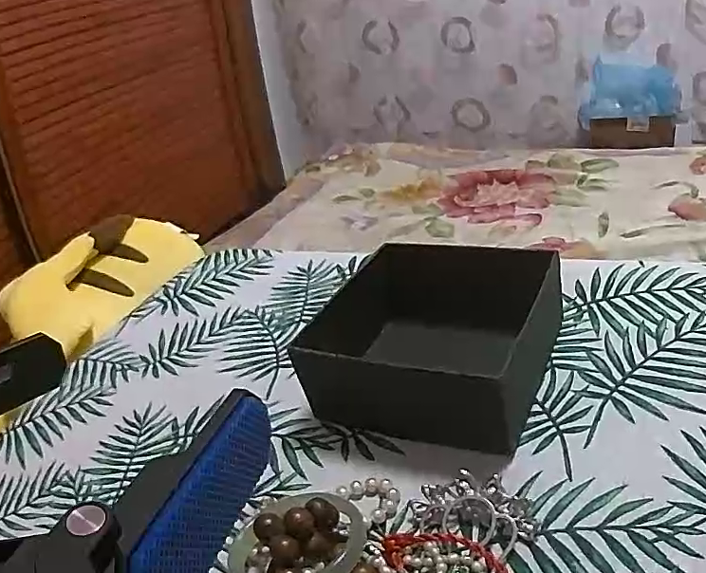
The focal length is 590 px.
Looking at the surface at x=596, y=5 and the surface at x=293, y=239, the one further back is the surface at x=596, y=5.
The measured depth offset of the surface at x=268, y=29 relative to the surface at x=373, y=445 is 198.9 cm.
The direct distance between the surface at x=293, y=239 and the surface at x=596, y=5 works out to 146.8 cm.
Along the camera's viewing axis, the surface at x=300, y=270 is 54.0 cm out.
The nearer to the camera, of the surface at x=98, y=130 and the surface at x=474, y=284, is the surface at x=474, y=284.
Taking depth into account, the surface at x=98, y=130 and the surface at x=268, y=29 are 147.6 cm apart.
